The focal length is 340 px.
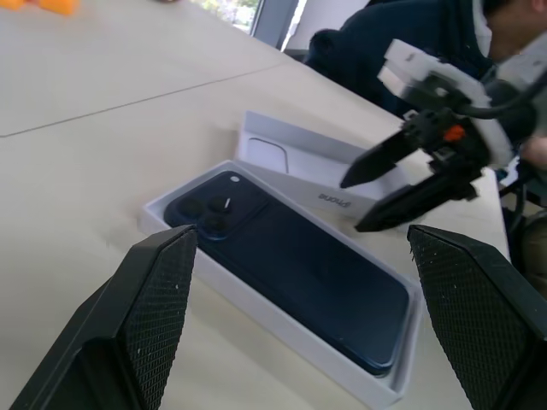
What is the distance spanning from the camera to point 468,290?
7.2 centimetres

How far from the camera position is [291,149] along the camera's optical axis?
1.119ft

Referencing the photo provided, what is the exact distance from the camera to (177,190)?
8.22 inches

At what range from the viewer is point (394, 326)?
0.620ft

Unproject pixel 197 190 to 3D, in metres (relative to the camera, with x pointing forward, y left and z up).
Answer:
(0.219, 0.050, 0.011)

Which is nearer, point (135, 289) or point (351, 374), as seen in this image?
point (135, 289)

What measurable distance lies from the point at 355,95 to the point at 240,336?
1.791 ft

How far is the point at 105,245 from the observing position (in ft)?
0.59

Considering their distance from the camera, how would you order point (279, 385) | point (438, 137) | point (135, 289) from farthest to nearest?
1. point (438, 137)
2. point (279, 385)
3. point (135, 289)

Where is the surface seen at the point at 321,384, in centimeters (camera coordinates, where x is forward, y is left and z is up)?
(16.9, -2.4, -9.0)

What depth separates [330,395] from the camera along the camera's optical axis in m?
0.17

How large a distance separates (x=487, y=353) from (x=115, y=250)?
17.3 centimetres

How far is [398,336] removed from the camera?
185 mm

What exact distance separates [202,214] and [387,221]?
0.14 meters

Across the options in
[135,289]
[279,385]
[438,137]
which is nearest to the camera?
[135,289]

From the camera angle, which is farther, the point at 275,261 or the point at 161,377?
the point at 275,261

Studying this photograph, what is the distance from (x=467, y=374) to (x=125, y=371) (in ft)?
0.23

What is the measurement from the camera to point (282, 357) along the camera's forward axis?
17.2 cm

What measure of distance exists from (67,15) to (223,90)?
0.641 feet

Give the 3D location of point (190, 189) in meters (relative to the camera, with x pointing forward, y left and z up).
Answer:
(0.221, 0.055, 0.012)

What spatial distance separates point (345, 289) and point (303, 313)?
3.6 cm

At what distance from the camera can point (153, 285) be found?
6.8cm

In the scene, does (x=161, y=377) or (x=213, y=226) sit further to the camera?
(x=213, y=226)
